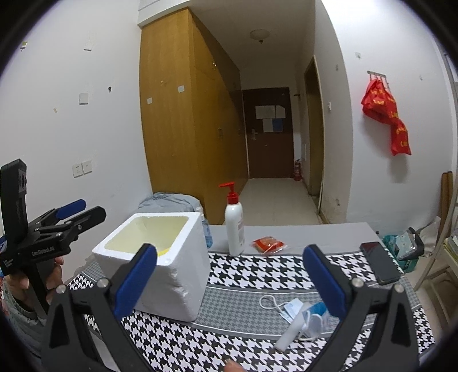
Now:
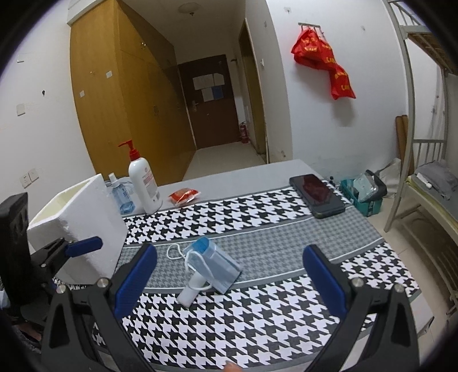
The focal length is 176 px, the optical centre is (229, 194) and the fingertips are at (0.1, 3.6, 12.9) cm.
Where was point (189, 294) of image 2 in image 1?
[286, 341]
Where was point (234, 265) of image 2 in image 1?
[327, 321]
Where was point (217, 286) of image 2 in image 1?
[312, 336]
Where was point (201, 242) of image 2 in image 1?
[321, 306]
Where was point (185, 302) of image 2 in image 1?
[282, 348]
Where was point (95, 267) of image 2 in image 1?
[187, 308]
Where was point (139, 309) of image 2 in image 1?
[232, 351]
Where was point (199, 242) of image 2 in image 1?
[319, 306]
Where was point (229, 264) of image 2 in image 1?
[326, 321]
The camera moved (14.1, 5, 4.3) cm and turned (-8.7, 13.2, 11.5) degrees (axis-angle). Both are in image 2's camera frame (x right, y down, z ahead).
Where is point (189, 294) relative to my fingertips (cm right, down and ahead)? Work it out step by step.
Same point in image 1: (286, 341)
Lens distortion: too large to triangulate
Depth ≈ 21.2 cm
Right of the camera ≈ -5.5 cm
Down from the camera ≈ 13.9 cm
Offset = (right, down, depth) − fingertips = (-5.5, 13.9, 21.2) − (0.1, 3.6, 12.9) = (-5.6, 10.3, 8.3) cm
Is that point where the fingertips would close? no
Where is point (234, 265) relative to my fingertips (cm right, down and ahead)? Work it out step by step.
Same point in image 1: (327, 321)
Lens distortion: too large to triangulate
Depth ≈ 22.6 cm
Right of the camera ≈ 0.7 cm
Down from the camera ≈ 9.7 cm
Offset = (right, down, depth) − fingertips = (0.7, 9.7, 22.6) − (0.1, 3.6, 12.9) = (0.6, 6.1, 9.7) cm
Is that point where the fingertips would close? no
